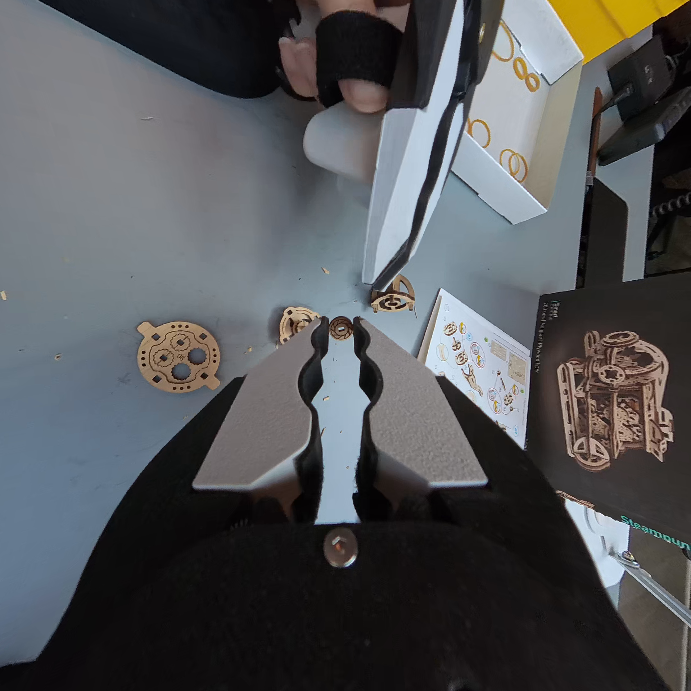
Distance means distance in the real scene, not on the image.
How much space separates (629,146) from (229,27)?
44.7cm

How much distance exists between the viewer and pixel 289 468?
6.8 cm

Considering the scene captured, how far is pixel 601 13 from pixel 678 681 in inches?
166.75

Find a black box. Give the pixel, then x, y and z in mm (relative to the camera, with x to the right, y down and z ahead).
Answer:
(617, 392), at (228, 40, 243)

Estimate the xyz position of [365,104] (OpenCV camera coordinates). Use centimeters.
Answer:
(0.8, -9.7, 11.7)

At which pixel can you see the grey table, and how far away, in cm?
[149, 205], 16.3 cm

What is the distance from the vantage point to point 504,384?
281 mm

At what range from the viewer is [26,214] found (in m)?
0.140

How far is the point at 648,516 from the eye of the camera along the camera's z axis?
0.213 metres

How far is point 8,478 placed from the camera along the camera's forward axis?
13.7 cm

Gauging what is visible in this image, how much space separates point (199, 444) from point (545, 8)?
45.0 cm

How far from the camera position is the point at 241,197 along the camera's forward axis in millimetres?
184

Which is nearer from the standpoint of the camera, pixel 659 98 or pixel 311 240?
pixel 311 240

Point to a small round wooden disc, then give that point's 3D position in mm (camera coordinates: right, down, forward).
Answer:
(341, 328), at (-2, -9, 156)

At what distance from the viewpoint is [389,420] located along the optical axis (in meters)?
0.080

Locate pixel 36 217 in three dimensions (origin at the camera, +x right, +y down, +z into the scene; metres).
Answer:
(-0.152, -0.062, 0.142)

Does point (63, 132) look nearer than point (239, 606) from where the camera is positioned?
No

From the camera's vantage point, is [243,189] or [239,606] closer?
[239,606]

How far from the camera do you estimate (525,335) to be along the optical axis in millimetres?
311

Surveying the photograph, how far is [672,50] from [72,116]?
257.1cm
